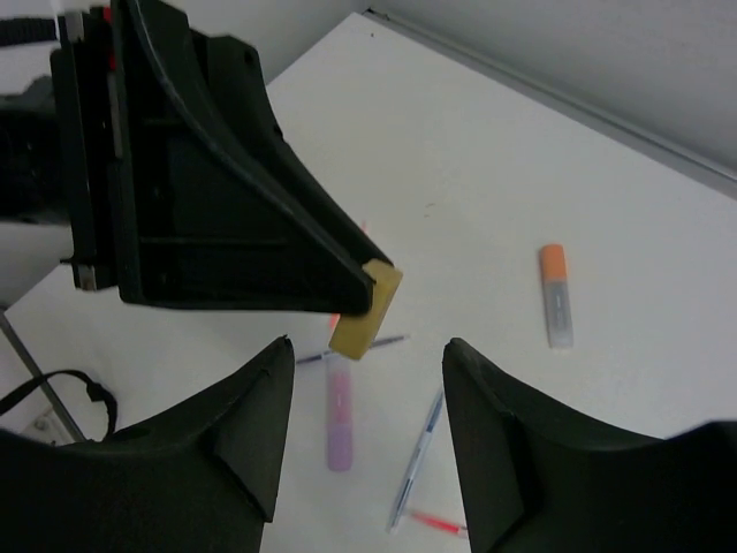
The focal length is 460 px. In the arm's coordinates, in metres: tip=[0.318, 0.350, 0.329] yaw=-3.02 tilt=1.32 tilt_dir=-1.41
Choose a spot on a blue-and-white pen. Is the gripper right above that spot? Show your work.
Blue-and-white pen: pixel (400, 504)
Spot straight below the gripper: (427, 453)
Gap right in the image ≈ -0.029 m
Gap up in the image ≈ -0.046 m
Image right, in the arm's axes = (cos(yaw), sin(yaw)) = (cos(-3.02), sin(-3.02)) = (-0.993, -0.121)
Image up, in the arm's axes = (-sin(yaw), cos(yaw)) = (0.121, -0.993)
Move = gap right × image right + gap up × image up = -0.029 × (-0.993, -0.121) + (-0.046) × (0.121, -0.993) = (0.023, 0.049) m
New position = tip + move = (0.318, 0.350) + (0.023, 0.049) = (0.341, 0.399) m
Distance to move = √(0.023² + 0.049²) = 0.054 m
Lined up (within 0.02 m)? 0.054 ≥ 0.02, so no
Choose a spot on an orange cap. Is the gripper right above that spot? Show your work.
Orange cap: pixel (551, 254)
Spot straight below the gripper: (427, 453)
Gap right in the image ≈ 0.151 m
Gap up in the image ≈ 0.203 m
Image right, in the arm's axes = (cos(yaw), sin(yaw)) = (cos(-3.02), sin(-3.02)) = (-0.993, -0.121)
Image up, in the arm's axes = (-sin(yaw), cos(yaw)) = (0.121, -0.993)
Move = gap right × image right + gap up × image up = 0.151 × (-0.993, -0.121) + 0.203 × (0.121, -0.993) = (-0.125, -0.220) m
New position = tip + move = (0.318, 0.350) + (-0.125, -0.220) = (0.193, 0.130) m
Distance to move = √((-0.125)² + (-0.220)²) = 0.253 m
Lined up (within 0.02 m)? 0.253 ≥ 0.02, so no
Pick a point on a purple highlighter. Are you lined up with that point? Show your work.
Purple highlighter: pixel (336, 394)
Spot straight below the gripper: (427, 453)
Gap right in the image ≈ -0.094 m
Gap up in the image ≈ 0.062 m
Image right, in the arm's axes = (cos(yaw), sin(yaw)) = (cos(-3.02), sin(-3.02)) = (-0.993, -0.121)
Image up, in the arm's axes = (-sin(yaw), cos(yaw)) = (0.121, -0.993)
Move = gap right × image right + gap up × image up = -0.094 × (-0.993, -0.121) + 0.062 × (0.121, -0.993) = (0.101, -0.050) m
New position = tip + move = (0.318, 0.350) + (0.101, -0.050) = (0.419, 0.300) m
Distance to move = √(0.101² + (-0.050)²) = 0.113 m
Lined up (within 0.02 m)? 0.113 ≥ 0.02, so no
